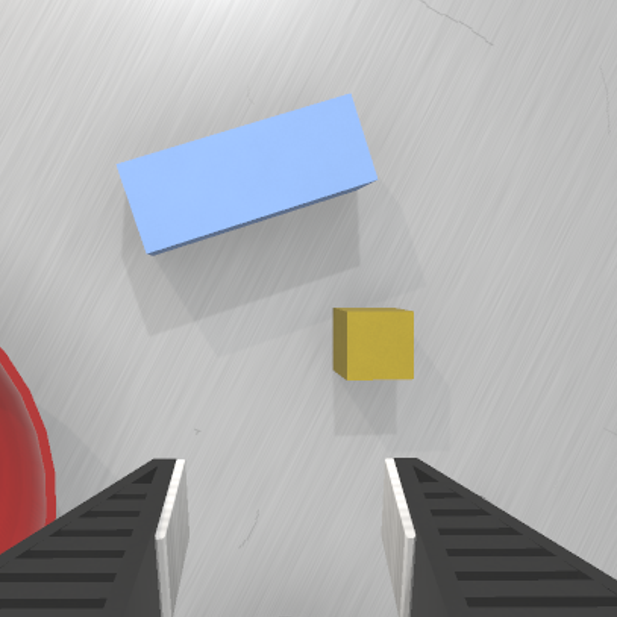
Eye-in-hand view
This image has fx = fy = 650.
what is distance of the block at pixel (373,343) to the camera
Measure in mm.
231 millimetres.
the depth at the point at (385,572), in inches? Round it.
10 inches.
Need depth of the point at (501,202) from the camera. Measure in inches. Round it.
10 inches.
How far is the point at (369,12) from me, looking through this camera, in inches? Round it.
10 inches.
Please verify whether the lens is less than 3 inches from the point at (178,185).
No.
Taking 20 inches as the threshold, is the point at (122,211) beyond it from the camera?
No.
